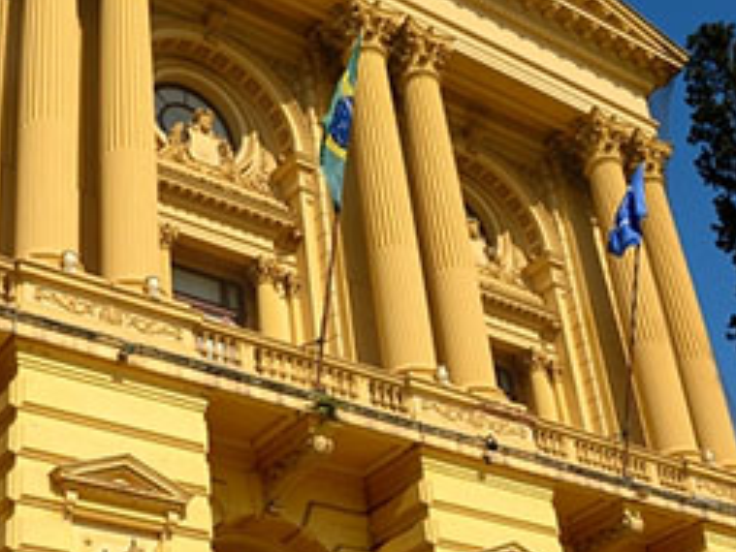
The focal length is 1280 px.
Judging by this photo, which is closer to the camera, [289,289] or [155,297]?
[155,297]

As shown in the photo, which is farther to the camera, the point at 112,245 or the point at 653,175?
the point at 653,175

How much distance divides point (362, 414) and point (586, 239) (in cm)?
1176

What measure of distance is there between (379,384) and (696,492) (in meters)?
6.97

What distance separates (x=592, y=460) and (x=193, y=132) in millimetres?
9188

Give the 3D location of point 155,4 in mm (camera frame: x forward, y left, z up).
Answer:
(23909, 3952, 5036)

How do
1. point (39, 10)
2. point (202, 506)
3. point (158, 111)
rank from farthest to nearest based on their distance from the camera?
point (158, 111)
point (39, 10)
point (202, 506)

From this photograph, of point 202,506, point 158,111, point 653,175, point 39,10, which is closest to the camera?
point 202,506

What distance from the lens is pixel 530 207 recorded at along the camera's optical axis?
28.3m

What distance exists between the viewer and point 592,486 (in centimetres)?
2047

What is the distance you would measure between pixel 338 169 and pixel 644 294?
9748 millimetres

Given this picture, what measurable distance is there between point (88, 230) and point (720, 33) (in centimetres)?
2045

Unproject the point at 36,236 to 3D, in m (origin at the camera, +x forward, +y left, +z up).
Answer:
(17.08, 4.47, 0.53)

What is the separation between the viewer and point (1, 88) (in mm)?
19962

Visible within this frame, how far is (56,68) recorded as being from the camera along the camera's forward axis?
743 inches

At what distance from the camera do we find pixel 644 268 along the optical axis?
89.6ft

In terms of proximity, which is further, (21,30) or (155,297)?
(21,30)

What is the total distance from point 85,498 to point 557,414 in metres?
13.0

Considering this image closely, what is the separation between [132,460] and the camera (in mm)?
15057

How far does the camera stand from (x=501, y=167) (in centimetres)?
2841

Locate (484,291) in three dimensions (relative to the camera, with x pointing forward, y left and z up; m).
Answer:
(25.54, -2.31, -0.33)

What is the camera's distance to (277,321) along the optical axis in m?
22.0

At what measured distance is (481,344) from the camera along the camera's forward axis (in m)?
21.6
